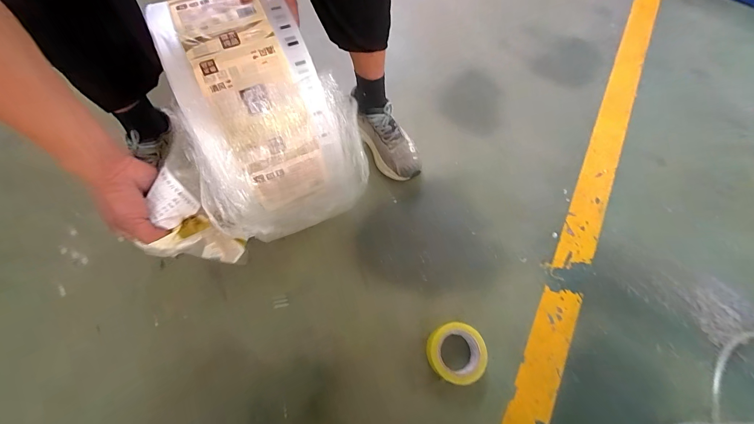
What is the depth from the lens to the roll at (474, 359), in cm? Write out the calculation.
Edges: (457, 321), (457, 385)
Real size parallel to the image plane ≈ 13.0 cm
Size in pixels = 385 − 321 = 64 px
Focal length ≈ 320 px
Distance = focal length × real size / size in pixels = 320 × 13.0 / 64 = 65.0 cm
